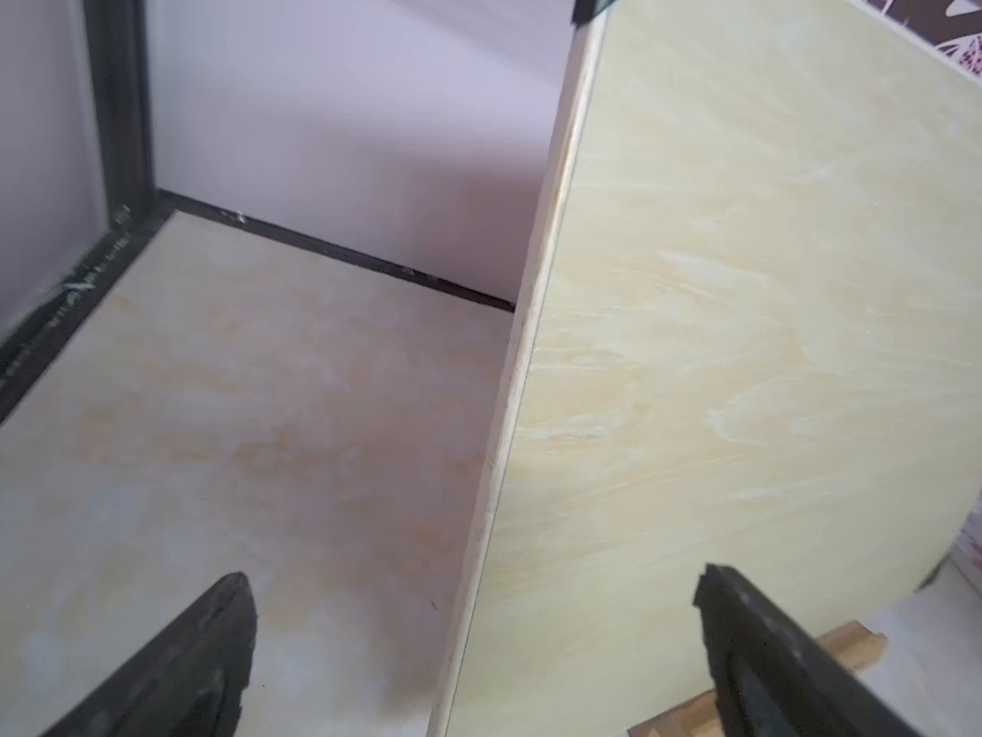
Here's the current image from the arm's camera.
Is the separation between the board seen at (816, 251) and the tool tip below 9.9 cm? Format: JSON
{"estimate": false}
